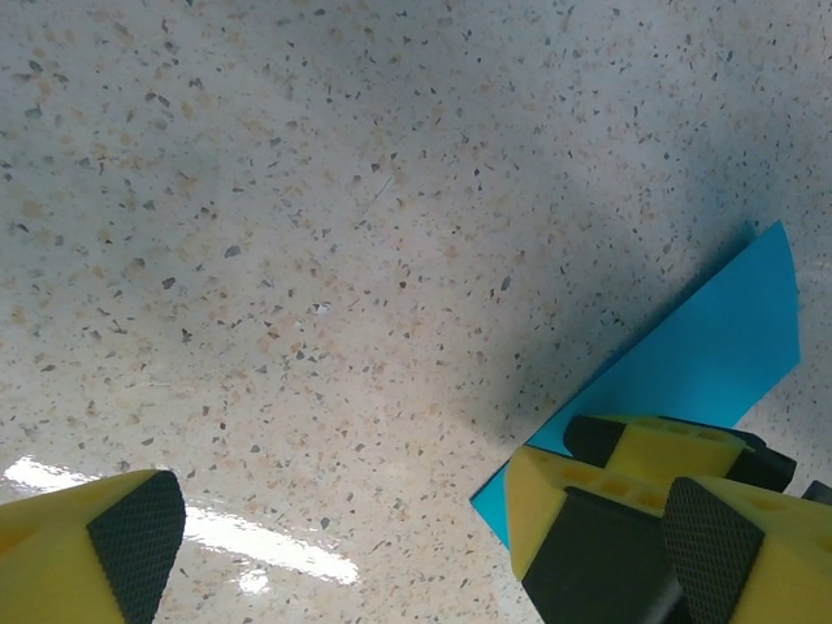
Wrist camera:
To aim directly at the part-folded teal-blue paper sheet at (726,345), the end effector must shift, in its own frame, down.
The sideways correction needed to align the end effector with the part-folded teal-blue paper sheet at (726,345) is 5.9 inches to the right.
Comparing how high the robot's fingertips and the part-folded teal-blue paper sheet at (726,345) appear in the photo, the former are lower.
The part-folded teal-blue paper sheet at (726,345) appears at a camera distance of 9.8 inches.
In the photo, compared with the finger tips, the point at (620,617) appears lower.
